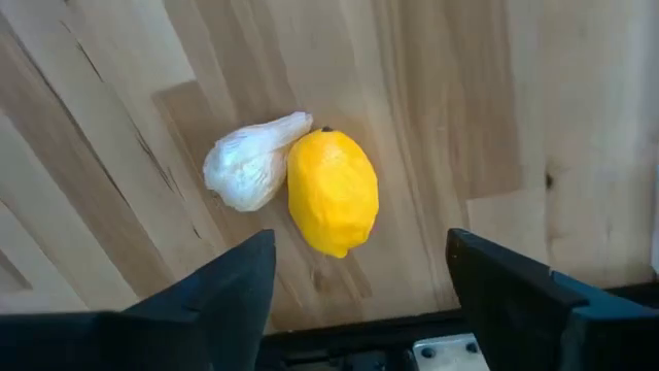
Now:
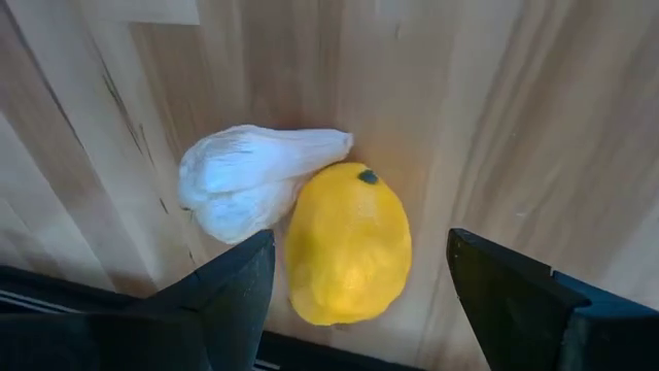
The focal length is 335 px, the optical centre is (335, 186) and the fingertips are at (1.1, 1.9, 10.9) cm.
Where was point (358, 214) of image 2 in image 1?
[327, 151]
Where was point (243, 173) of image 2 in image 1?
[246, 149]
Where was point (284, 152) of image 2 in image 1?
[269, 132]
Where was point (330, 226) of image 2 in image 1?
[312, 163]
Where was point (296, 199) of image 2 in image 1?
[286, 165]
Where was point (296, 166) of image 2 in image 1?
[279, 140]
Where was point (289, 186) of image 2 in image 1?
[279, 156]
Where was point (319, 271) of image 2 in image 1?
[313, 195]
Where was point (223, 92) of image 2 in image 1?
[220, 118]
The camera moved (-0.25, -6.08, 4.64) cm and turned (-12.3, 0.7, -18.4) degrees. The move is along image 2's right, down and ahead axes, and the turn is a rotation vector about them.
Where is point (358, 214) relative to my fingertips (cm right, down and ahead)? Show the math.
In image 1: (327, 151)
Lens distortion: small
With the camera's turn undone = (327, 151) rotated by (12.3, -0.7, 18.4) degrees = (346, 75)
Disparity in y = 75 - 214 = -139 px
Pixels from centre = 75 - 186 = -111 px
Depth = (focal length * move down - pixels from centre * move ahead) / disparity = (335 * (-6.08) - (-111) * 4.64) / (-139) = (-2036.8 - (-515.04)) / (-139) = -1521.76 / (-139) = 10.9 cm
Right of the camera = (x - centre x) * depth / focal length = (358 - 335) * 10.9 / 335 = 0.7 cm
Down from the camera = (y - centre y) * depth / focal length = (214 - 186) * 10.9 / 335 = 0.9 cm
From the fingertips = (right, down, depth) - fingertips = (0.7, 0.9, 10.9) - (1.1, 1.9, 10.9) = (-0.4, -1.0, 0.0) cm
Would the fingertips close on that exact spot? yes
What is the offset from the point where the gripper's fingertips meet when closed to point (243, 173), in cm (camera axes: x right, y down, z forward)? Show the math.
In image 1: (246, 149)
Lens distortion: small
With the camera's turn undone = (246, 149) rotated by (12.3, -0.7, 18.4) degrees = (266, 45)
Disparity in y = 45 - 173 = -128 px
Pixels from centre = 45 - 186 = -141 px
Depth = (focal length * move down - pixels from centre * move ahead) / disparity = (335 * (-6.08) - (-141) * 4.64) / (-128) = (-2036.8 - (-654.24)) / (-128) = -1382.56 / (-128) = 10.8 cm
Right of the camera = (x - centre x) * depth / focal length = (243 - 335) * 10.8 / 335 = -3.0 cm
Down from the camera = (y - centre y) * depth / focal length = (173 - 186) * 10.8 / 335 = -0.4 cm
From the fingertips = (right, down, depth) - fingertips = (-3.0, -0.4, 10.8) - (1.1, 1.9, 10.9) = (-4.1, -2.3, -0.1) cm
Would the fingertips close on that exact spot? no
